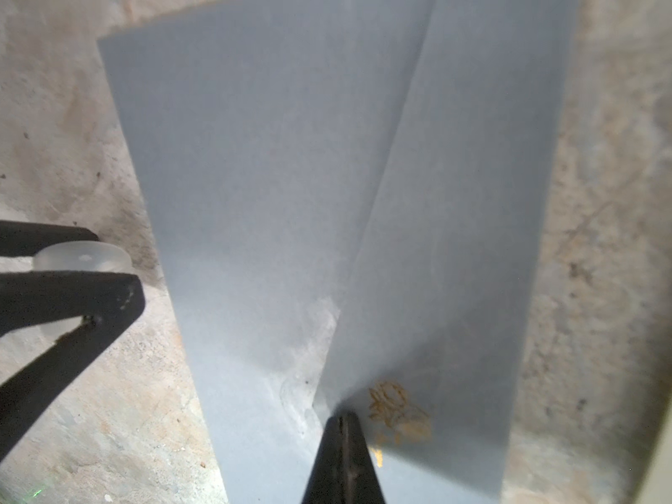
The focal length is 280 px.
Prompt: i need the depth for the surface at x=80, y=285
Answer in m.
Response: Roughly 0.078 m from the viewpoint.

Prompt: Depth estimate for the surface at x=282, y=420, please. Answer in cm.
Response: The surface at x=282, y=420 sits about 10.2 cm away.

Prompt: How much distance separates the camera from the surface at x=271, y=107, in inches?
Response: Close to 2.9 in.

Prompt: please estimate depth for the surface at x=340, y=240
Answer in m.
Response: Looks like 0.075 m.

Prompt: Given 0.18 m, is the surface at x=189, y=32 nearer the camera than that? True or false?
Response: True

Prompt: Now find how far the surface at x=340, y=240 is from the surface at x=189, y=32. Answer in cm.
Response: It's about 6.2 cm.

